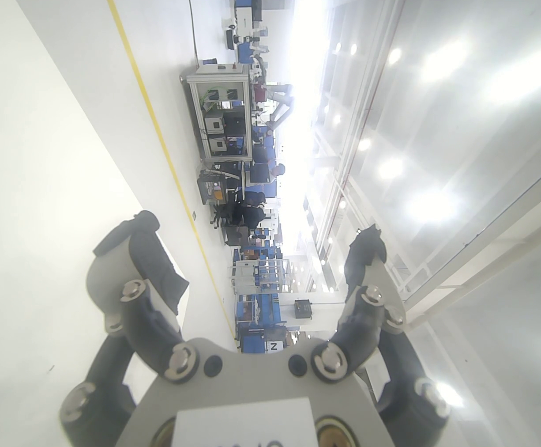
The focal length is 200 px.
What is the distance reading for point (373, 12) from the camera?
14.285ft

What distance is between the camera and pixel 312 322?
21.237 ft

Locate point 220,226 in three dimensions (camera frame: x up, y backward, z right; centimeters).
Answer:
(-7.0, -444.3, -116.6)

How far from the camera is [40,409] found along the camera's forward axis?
273mm

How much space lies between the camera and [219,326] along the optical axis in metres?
4.085

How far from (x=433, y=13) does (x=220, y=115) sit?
156.32 inches

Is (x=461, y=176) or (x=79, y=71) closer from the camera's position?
(x=79, y=71)

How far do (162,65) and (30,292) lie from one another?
272.0 cm

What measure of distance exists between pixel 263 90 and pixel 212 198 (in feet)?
6.206

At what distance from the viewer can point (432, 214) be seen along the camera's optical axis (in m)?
4.001

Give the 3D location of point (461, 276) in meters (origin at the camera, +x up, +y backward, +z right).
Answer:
(-1.004, -3.882, 3.576)

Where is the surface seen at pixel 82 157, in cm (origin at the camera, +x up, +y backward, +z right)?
(12.5, -36.0, -36.2)

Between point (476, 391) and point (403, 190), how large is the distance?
13.033 feet

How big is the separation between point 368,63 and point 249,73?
3.558m

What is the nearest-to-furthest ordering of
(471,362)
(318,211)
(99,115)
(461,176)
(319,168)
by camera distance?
(99,115), (461,176), (471,362), (319,168), (318,211)

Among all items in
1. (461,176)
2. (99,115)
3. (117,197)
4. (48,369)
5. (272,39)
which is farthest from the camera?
(272,39)

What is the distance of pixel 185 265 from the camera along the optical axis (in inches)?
99.04

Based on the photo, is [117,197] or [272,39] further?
[272,39]

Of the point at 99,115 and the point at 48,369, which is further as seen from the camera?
the point at 99,115

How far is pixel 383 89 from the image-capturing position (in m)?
4.659

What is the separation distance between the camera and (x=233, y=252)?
6317 mm

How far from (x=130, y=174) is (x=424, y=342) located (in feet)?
22.157

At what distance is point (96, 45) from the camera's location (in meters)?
1.253
